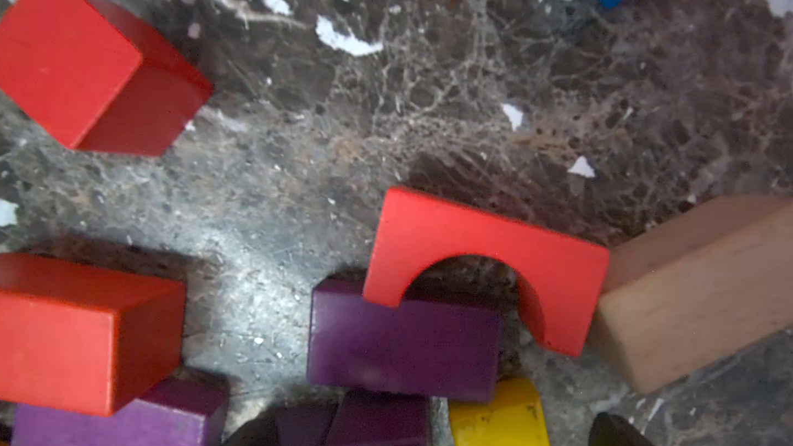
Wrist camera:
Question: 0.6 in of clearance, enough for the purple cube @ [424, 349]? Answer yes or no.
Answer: no

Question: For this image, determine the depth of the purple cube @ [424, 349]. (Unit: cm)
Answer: 11.3 cm

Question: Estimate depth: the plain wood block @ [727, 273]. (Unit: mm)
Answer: 98 mm

